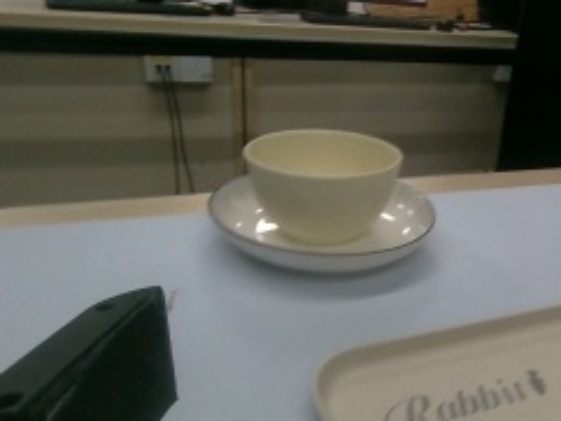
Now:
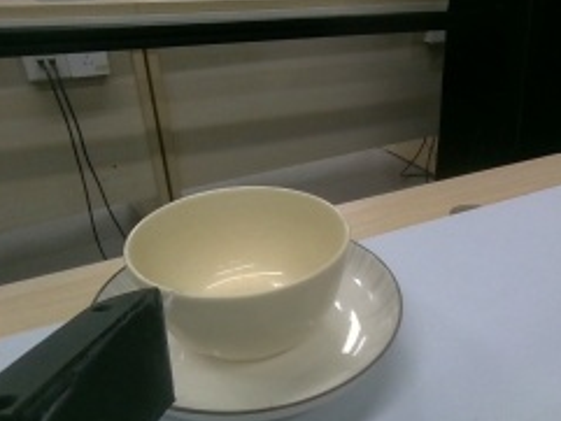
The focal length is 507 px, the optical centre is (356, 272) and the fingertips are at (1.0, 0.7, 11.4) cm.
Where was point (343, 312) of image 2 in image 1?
[386, 221]
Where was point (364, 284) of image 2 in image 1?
[406, 207]
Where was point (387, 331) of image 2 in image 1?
[419, 231]
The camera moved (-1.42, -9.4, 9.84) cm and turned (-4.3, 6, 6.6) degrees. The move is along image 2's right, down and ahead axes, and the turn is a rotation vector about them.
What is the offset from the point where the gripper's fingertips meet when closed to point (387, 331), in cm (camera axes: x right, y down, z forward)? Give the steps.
Same point in image 1: (419, 231)
Lens distortion: small
Without the rotation = (419, 231) rotated by (4.3, -6, -6.6) degrees = (359, 189)
Parallax in y = 189 - 331 = -142 px
Pixels from centre = 189 - 272 = -83 px
Depth = (focal length * move down - pixels from centre * move ahead) / parallax = (507 * (-9.4) - (-83) * 9.84) / (-142) = (-4765.8 - (-816.72)) / (-142) = -3949.08 / (-142) = 27.8 cm
Right of the camera = (x - centre x) * depth / focal length = (387 - 356) * 27.8 / 507 = 1.7 cm
Down from the camera = (y - centre y) * depth / focal length = (331 - 272) * 27.8 / 507 = 3.2 cm
Offset = (right, down, depth) - fingertips = (1.7, 3.2, 27.8) - (1.0, 0.7, 11.4) = (0.7, 2.5, 16.4) cm
If I closed now, would that point be between the fingertips? no
